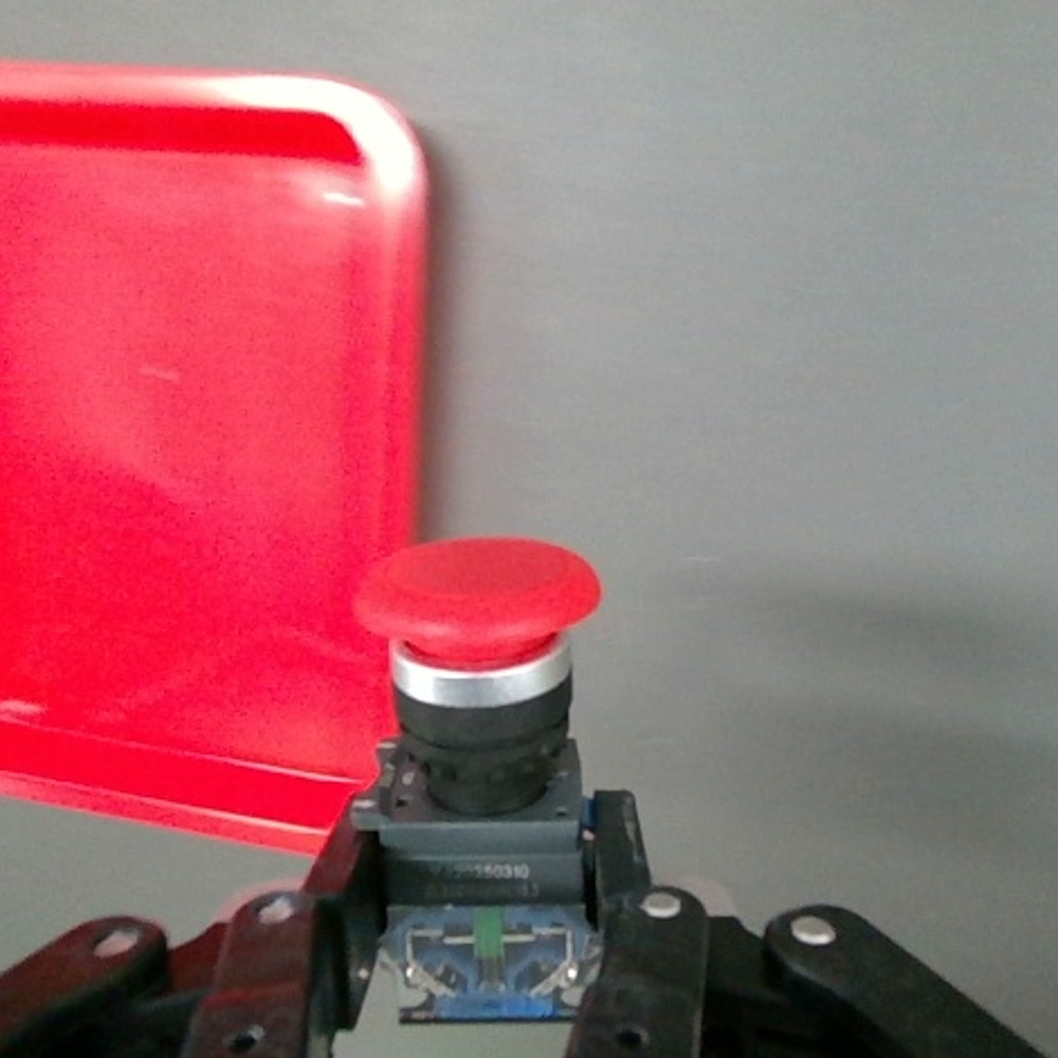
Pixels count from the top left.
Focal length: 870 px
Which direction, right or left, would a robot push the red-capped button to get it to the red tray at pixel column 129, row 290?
Left
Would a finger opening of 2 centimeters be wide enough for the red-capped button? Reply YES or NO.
NO
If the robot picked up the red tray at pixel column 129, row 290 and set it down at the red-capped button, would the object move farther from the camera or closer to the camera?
Closer
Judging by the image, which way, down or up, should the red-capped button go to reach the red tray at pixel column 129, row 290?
Up
